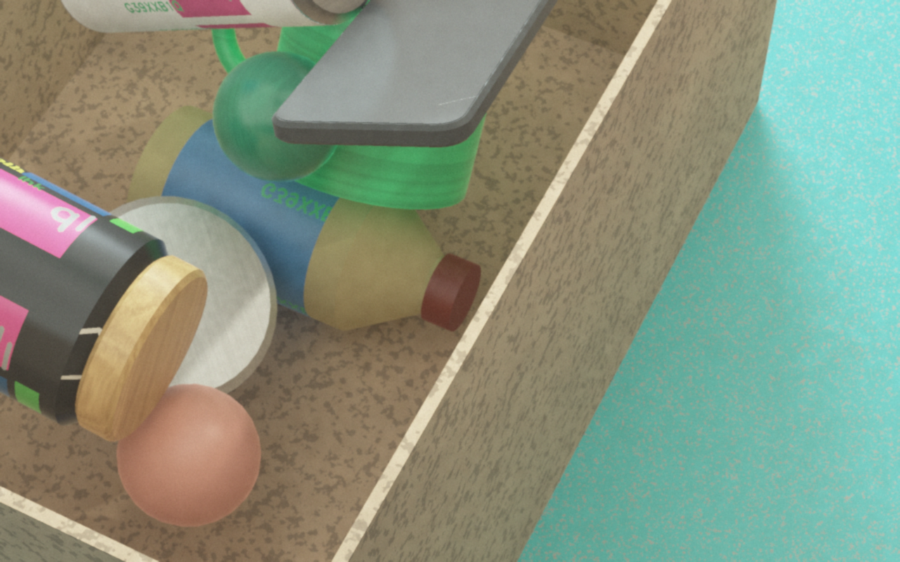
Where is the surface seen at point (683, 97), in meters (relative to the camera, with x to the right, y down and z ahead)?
(0.088, -0.069, 0.711)

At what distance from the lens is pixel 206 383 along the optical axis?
2.407ft

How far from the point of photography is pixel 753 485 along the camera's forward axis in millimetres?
774

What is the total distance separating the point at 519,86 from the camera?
887 mm

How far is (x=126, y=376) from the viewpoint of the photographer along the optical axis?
0.639 m

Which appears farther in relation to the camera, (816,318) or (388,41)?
(816,318)

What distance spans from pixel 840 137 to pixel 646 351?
149 millimetres

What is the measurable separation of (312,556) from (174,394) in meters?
0.101

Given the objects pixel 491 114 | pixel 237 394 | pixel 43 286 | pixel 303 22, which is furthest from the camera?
pixel 491 114

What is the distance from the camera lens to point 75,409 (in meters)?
0.656

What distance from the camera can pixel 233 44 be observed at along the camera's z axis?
799 millimetres

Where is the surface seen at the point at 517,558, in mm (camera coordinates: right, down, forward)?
(27, 111, 756)

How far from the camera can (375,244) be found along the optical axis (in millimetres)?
768

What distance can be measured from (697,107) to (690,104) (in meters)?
0.019

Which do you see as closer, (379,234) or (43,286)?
(43,286)

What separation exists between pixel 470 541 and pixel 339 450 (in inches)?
5.37

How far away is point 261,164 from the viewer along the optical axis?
70.9cm
